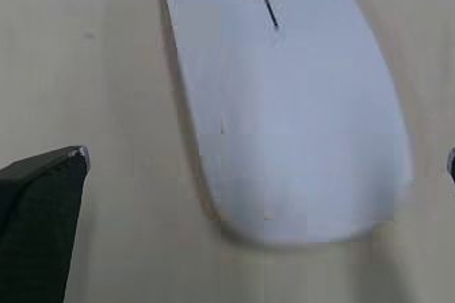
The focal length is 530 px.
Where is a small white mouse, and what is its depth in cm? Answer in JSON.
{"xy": [304, 145], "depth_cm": 12.7}
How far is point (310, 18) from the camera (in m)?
0.151
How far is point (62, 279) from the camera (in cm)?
8.5
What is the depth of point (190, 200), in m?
0.134
